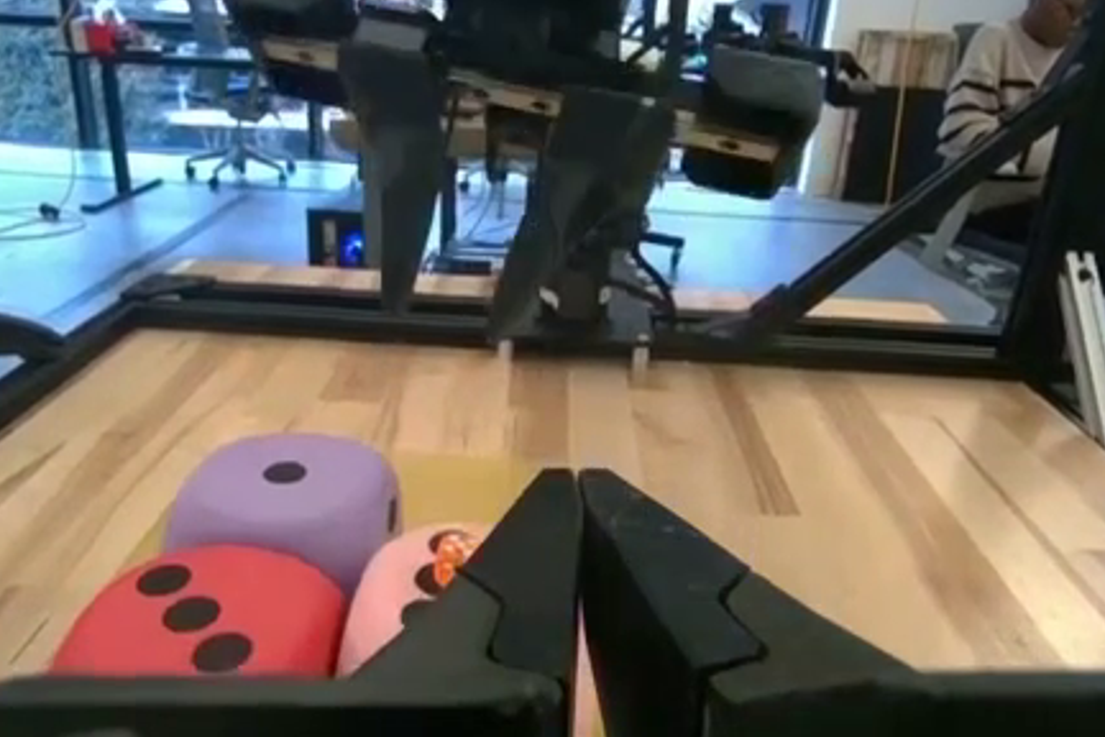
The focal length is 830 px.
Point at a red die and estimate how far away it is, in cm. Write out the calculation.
Position in the image: (223, 607)
Opposite edges: (86, 609), (344, 612)
Span in pixels = √((344 - 86)² + (612 - 609)²) = 258 px
Physical span ≈ 7.9 cm
Distance from the camera = focal length × physical span / span in pixels = 830 × 7.9 / 258 = 25.4 cm
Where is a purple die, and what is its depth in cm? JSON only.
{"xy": [290, 492], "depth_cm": 32.2}
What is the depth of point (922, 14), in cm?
379.2
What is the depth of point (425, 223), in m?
0.251
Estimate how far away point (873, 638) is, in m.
0.377
